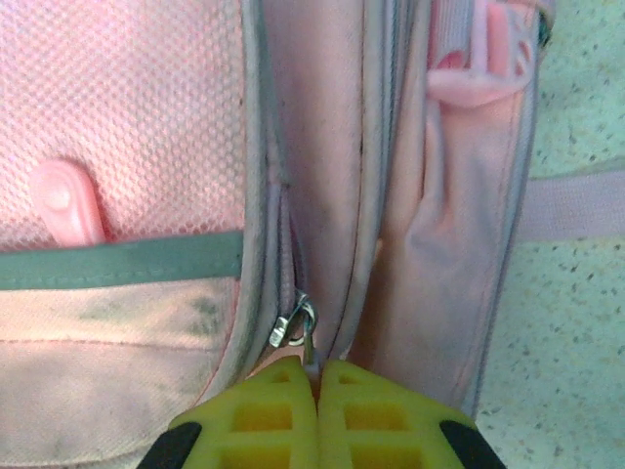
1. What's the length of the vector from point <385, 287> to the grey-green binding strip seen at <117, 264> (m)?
0.070 metres.
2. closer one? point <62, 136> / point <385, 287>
Point <62, 136>.
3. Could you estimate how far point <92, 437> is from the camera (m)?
0.096 metres.
